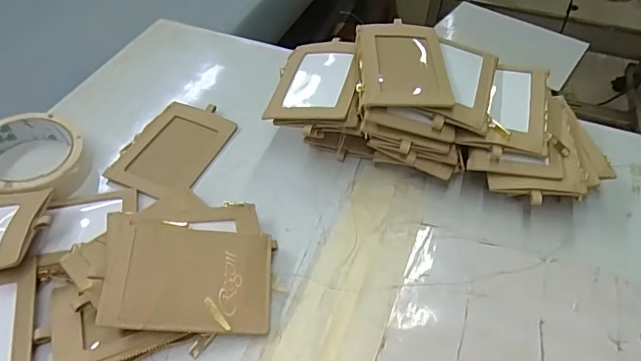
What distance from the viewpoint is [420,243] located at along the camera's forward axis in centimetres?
38.2

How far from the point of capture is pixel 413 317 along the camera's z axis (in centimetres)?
33.9

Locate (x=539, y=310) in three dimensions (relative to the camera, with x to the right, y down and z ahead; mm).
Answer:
(158, 94, 342)

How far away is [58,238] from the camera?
1.206 feet

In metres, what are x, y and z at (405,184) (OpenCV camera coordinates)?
(0.076, 0.004, 0.426)

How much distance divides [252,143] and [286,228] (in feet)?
0.343

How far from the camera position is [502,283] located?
0.356 m

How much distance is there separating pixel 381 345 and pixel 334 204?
0.417ft

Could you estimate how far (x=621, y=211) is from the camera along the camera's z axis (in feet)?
1.353

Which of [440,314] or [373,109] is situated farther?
[373,109]

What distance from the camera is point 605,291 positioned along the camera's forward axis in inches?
13.84

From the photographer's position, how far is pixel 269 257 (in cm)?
35.2

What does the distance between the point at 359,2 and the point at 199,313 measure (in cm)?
127.9

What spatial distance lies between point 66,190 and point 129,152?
61 millimetres

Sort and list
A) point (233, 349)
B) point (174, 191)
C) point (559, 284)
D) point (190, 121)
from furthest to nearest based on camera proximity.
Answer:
point (190, 121) > point (174, 191) > point (559, 284) > point (233, 349)

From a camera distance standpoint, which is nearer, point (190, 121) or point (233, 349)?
point (233, 349)

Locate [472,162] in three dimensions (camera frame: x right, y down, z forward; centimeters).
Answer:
(12.5, -1.5, 39.0)

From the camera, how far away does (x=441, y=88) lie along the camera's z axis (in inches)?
15.04

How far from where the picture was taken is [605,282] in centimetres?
35.8

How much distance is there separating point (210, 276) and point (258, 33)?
0.561 metres

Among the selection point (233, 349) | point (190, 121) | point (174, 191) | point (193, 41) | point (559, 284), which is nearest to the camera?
point (233, 349)

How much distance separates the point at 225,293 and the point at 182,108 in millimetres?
220

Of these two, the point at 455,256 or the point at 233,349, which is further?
the point at 455,256
